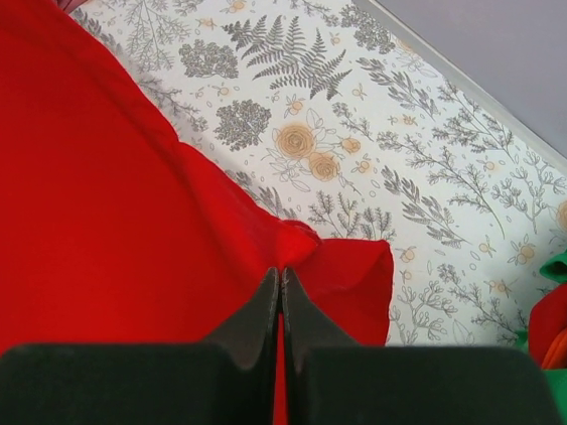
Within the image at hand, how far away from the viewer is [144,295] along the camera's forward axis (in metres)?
0.321

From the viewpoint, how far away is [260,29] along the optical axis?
0.463 metres

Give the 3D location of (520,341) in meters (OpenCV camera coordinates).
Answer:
(0.204, 0.112, 0.334)

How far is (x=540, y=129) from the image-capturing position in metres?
0.427

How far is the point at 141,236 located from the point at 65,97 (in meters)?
0.160

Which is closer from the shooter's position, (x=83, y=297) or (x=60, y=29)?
(x=83, y=297)

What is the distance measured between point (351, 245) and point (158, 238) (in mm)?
164

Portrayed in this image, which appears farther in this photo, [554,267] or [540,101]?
[540,101]

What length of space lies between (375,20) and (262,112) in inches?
7.17

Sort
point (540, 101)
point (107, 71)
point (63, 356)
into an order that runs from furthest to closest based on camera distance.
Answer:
point (540, 101) > point (107, 71) > point (63, 356)

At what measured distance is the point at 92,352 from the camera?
3.4 centimetres

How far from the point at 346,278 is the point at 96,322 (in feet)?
0.669

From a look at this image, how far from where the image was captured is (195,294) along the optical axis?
31.9 centimetres

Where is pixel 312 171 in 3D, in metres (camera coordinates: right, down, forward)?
(0.029, -0.041, 0.402)

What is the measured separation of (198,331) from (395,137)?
27.4cm

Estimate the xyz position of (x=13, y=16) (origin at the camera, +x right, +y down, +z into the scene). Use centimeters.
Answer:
(-26.5, -19.2, 39.1)

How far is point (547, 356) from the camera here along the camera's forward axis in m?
0.273

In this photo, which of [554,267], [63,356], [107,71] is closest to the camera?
[63,356]

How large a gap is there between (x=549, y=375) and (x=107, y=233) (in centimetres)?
34.4

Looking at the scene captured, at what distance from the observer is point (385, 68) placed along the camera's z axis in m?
0.446

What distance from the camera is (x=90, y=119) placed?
37.1 centimetres

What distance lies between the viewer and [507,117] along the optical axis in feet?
1.417
